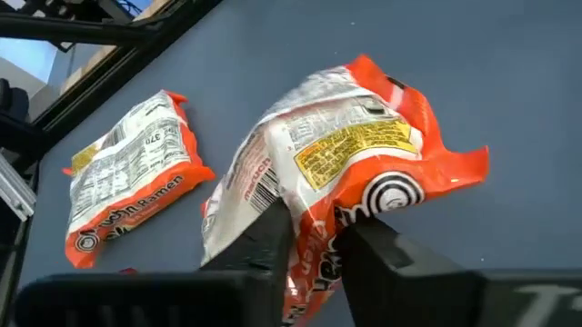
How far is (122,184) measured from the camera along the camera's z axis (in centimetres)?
21.5

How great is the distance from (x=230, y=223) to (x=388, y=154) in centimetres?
6.8

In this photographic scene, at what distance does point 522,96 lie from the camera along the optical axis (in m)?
0.147

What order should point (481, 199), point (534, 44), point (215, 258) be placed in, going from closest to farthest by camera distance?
point (215, 258), point (481, 199), point (534, 44)

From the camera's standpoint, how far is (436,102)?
6.60 inches

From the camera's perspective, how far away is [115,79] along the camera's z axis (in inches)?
15.10

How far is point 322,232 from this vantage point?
8.3cm

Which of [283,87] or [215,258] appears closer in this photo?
[215,258]

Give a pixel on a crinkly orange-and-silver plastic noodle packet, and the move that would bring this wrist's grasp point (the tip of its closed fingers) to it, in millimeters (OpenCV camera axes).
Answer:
(341, 177), offset (4, -14, -25)

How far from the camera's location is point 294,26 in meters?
0.267

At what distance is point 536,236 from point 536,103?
0.218 feet

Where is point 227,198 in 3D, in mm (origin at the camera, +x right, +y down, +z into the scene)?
(-26, 15, 124)

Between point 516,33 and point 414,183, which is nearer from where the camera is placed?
point 414,183

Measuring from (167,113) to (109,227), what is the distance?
0.098m

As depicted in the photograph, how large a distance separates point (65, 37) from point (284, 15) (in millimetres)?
254

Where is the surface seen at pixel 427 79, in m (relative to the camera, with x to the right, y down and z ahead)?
(0.082, -0.049, 0.177)

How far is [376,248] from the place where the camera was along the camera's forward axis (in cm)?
6.8

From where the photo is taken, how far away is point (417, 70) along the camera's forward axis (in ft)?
0.601
